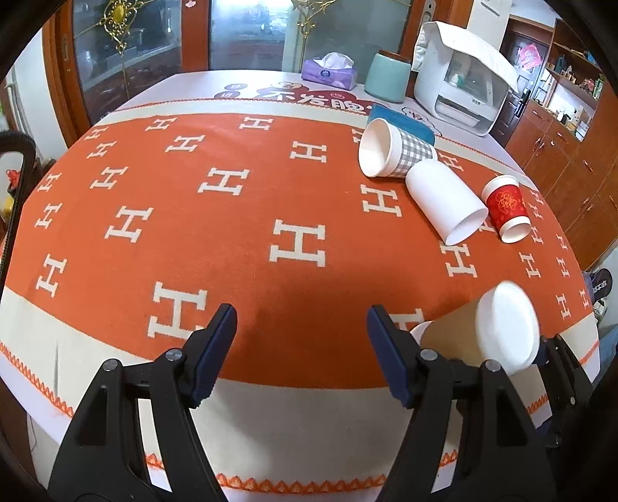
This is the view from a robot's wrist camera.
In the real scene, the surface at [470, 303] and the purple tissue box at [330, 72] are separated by 629 millimetres, point to point.
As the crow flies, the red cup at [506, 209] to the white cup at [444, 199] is 141 millimetres.
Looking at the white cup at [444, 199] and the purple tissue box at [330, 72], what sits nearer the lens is the white cup.
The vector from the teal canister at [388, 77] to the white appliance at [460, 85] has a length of 215 millimetres.
